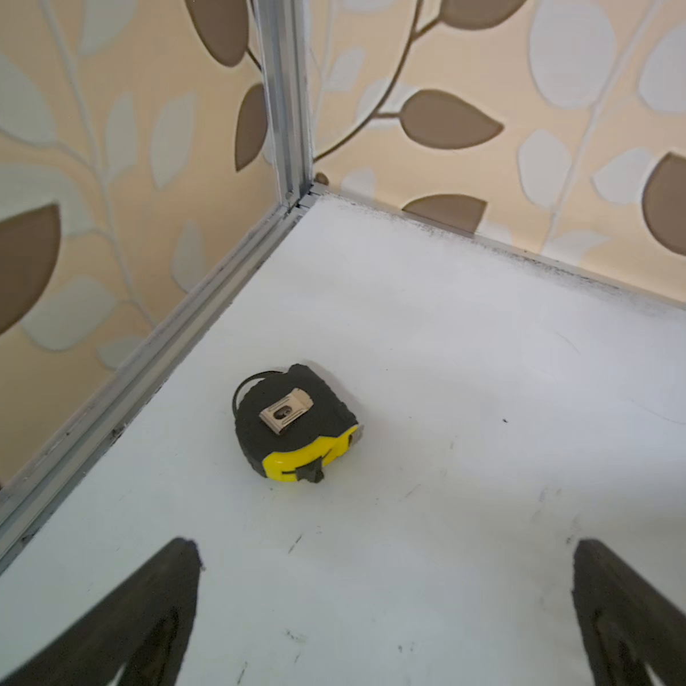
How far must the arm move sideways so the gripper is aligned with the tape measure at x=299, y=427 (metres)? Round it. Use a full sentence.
The lateral move that lines the hand up with the tape measure at x=299, y=427 is 0.06 metres to the left.
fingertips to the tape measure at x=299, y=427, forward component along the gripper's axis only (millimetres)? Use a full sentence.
Projected onto the approach axis, the distance from the fingertips to the tape measure at x=299, y=427 comes to 136 millimetres.
